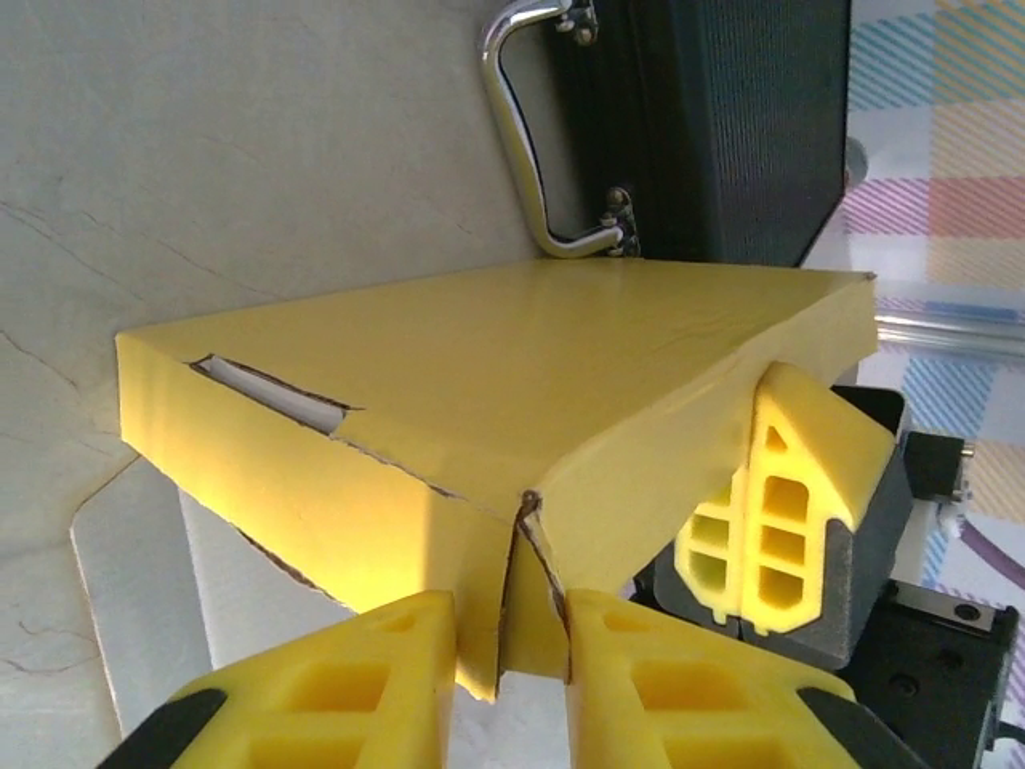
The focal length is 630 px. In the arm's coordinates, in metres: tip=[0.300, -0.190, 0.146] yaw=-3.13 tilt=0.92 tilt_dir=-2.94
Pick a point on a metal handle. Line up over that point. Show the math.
Metal handle: pixel (506, 24)
Where the gripper would land: (277, 509)
Gap right in the picture ≈ 0.136 m
Gap up in the picture ≈ 0.117 m
Picture right, in the arm's axes = (cos(yaw), sin(yaw)) = (cos(-3.13), sin(-3.13)) = (-1.000, -0.012)
Picture up, in the arm's axes = (-sin(yaw), cos(yaw)) = (0.012, -1.000)
Move = gap right · picture right + gap up · picture up = 0.136 · (-1.000, -0.012) + 0.117 · (0.012, -1.000) = (-0.135, -0.119) m
Goal = tip + move = (0.300, -0.190) + (-0.135, -0.119) = (0.165, -0.309) m
Length of the move = √((-0.135)² + (-0.119)²) = 0.180 m
Lined up already (within 0.02 m)? 0.180 ≥ 0.02, so no
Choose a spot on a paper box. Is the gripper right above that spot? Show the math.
Paper box: pixel (497, 436)
Where the gripper would land: (277, 509)
Gap right in the picture ≈ 0.010 m
Gap up in the picture ≈ 0.024 m
Picture right, in the arm's axes = (cos(yaw), sin(yaw)) = (cos(-3.13), sin(-3.13)) = (-1.000, -0.012)
Picture up, in the arm's axes = (-sin(yaw), cos(yaw)) = (0.012, -1.000)
Move = gap right · picture right + gap up · picture up = 0.010 · (-1.000, -0.012) + 0.024 · (0.012, -1.000) = (-0.010, -0.024) m
Goal = tip + move = (0.300, -0.190) + (-0.010, -0.024) = (0.290, -0.214) m
Length of the move = √((-0.010)² + (-0.024)²) = 0.026 m
Lined up (within 0.02 m)? 0.026 ≥ 0.02, so no
